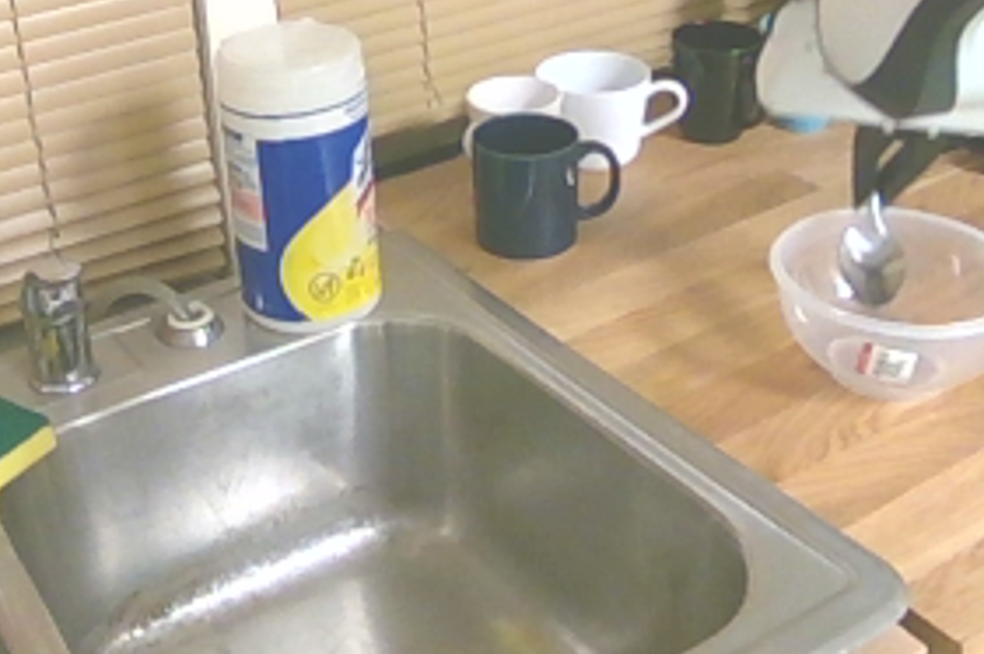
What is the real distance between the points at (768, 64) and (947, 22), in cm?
23.0
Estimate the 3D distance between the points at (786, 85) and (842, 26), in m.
0.184
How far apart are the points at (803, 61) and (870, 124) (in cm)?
7.9
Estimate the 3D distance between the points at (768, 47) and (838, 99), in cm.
5.5
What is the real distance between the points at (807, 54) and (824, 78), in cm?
2.5
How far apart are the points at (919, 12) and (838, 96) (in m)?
0.231
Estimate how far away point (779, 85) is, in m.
0.849
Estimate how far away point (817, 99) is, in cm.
85.3
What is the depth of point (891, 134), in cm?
87.6
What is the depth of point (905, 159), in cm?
89.1
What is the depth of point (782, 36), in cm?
82.8
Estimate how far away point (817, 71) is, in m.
0.839
